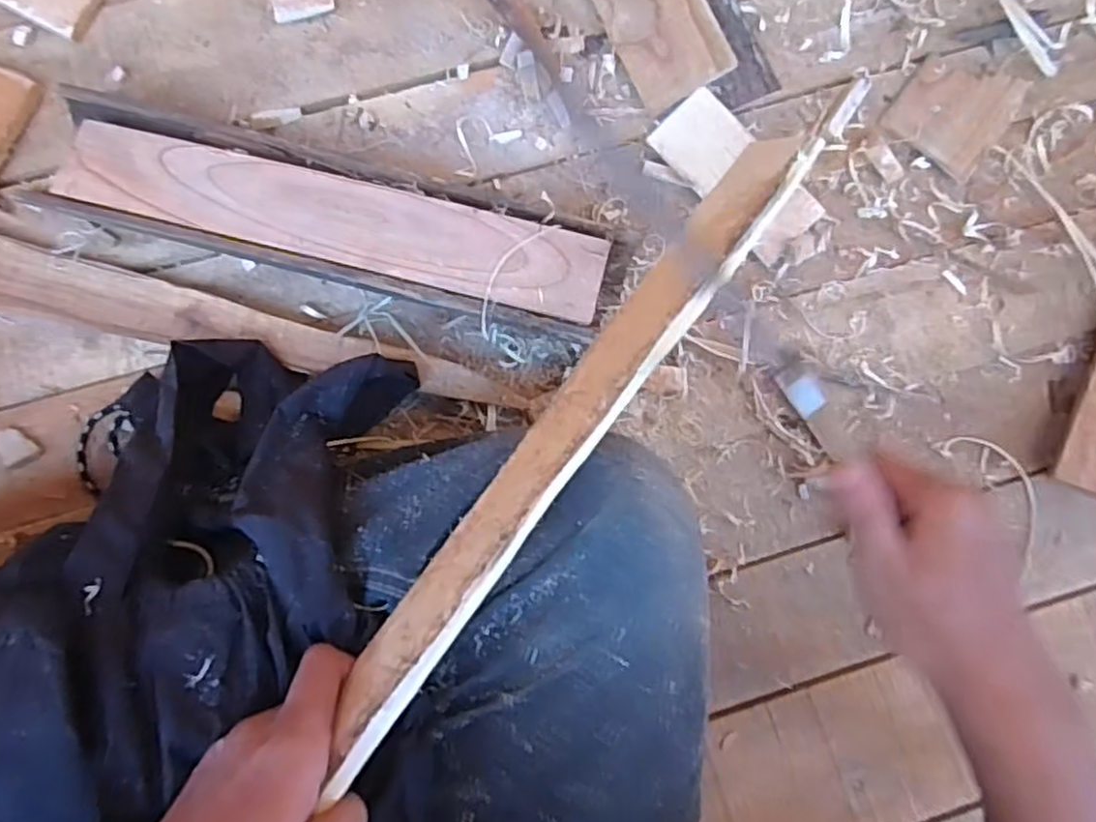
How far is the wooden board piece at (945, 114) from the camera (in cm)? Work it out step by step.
Endpoints: (1021, 77), (953, 181)
Real span ≈ 10.0 cm
Span in the image = √((1021 - 953)² + (181 - 77)²) = 124 px
Focal length ≈ 700 px
Distance from the camera = focal length · real span / span in the image = 700 · 10.0 / 124 = 56.5 cm
